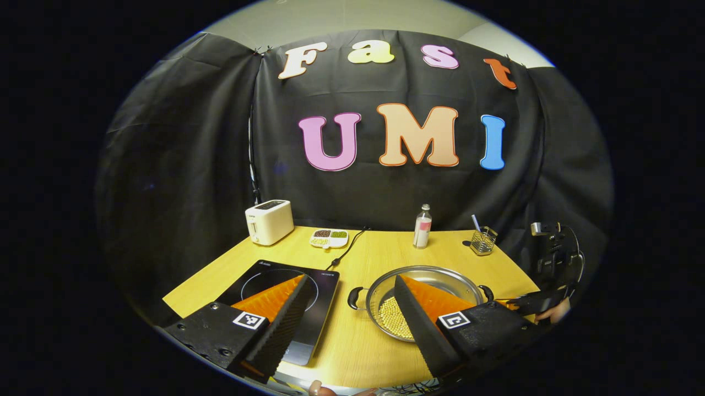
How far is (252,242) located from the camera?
0.685 meters

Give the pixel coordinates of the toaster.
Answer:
(270, 221)

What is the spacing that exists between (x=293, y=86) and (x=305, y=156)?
0.451 meters

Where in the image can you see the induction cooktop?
[323, 298]

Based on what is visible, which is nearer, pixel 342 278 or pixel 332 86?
pixel 342 278

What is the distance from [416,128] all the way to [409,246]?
533 millimetres

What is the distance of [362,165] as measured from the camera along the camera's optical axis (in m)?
0.736

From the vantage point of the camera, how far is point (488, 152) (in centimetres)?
57.7

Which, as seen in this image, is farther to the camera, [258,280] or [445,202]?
[445,202]

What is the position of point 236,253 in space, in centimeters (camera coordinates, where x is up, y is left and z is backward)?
(-24.0, 48.6, -58.6)

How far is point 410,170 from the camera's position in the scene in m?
0.694

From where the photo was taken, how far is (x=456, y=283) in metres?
0.338

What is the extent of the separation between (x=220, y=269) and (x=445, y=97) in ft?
3.847

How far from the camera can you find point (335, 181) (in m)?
0.792

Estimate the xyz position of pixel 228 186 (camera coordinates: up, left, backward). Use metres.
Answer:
(0.092, 0.647, -0.746)

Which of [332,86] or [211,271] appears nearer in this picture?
[211,271]

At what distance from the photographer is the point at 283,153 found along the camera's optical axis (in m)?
0.810

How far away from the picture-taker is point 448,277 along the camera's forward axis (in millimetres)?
356

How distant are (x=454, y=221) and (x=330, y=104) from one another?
83.3cm
